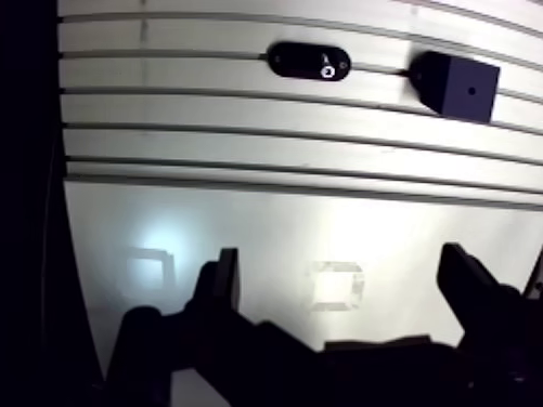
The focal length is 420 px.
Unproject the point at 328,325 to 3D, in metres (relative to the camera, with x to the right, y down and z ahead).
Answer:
(0.098, 0.207, 0.681)

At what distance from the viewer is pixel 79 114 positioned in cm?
52.0

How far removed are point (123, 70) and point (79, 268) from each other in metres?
0.321

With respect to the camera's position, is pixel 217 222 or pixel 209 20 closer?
pixel 209 20

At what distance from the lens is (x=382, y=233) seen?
0.604 meters

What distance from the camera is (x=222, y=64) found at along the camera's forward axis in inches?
19.82

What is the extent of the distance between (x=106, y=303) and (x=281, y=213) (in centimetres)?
33.2

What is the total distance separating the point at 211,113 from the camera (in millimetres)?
531

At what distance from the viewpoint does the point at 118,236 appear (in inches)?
23.19

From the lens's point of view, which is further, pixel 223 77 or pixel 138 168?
pixel 138 168

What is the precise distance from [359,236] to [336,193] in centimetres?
7.9

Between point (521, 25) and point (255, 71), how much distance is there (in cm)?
39.2

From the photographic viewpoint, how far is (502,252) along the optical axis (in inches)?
24.78

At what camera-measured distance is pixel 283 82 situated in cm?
51.7

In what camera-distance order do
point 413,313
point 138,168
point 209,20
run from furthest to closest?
point 413,313 → point 138,168 → point 209,20

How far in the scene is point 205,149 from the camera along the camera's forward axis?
1.809 feet

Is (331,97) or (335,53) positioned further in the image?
(331,97)

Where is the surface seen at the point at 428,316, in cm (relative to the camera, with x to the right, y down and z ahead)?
(28.1, 20.1, 68.6)

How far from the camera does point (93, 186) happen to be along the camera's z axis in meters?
0.554

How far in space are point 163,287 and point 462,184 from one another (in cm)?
49.1

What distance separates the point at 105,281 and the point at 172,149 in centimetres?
25.0

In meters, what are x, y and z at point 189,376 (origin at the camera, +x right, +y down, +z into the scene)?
(-0.153, 0.323, 0.720)

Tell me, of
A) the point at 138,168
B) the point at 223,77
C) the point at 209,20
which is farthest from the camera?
the point at 138,168
